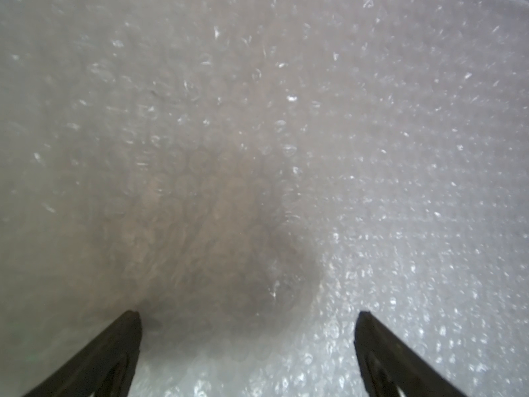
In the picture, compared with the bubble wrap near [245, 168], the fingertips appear lower.
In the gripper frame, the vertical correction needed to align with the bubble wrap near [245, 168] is 0.053 m up.
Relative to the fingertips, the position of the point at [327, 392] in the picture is lower.
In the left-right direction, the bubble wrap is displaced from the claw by 0.001 m left.
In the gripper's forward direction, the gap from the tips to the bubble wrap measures 0.033 m.
